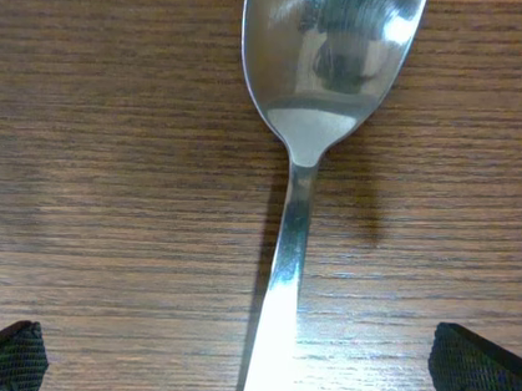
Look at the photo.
Moving straight along its axis, the tool tip reaches the level of the spoon handle at (x=265, y=389) after 0.7 in.
The in-plane displacement between the gripper axis and the spoon handle at (x=265, y=389) amounts to 0.4 in to the right and 1.5 in down.
